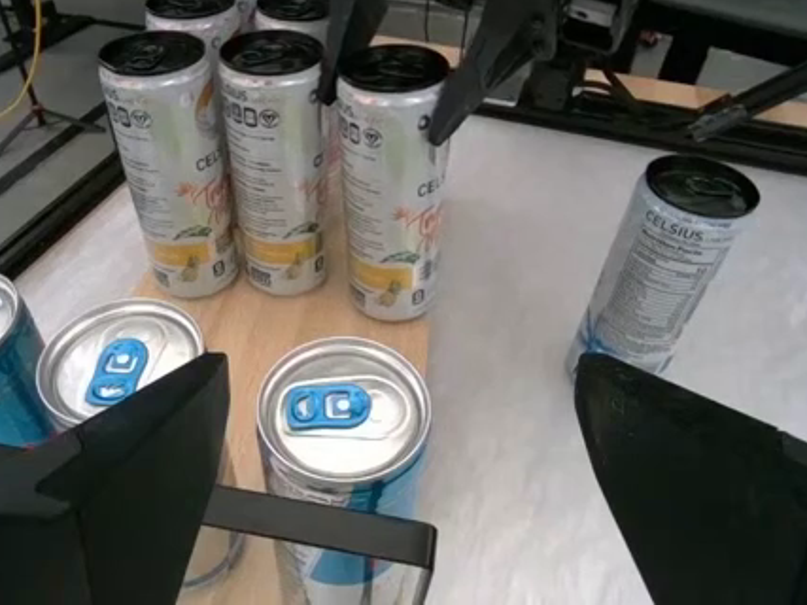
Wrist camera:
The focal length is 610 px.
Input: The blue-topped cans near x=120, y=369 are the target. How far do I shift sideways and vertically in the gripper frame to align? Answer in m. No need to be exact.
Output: left 0.08 m / down 0.04 m
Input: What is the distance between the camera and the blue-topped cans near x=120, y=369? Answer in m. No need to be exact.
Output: 0.19 m
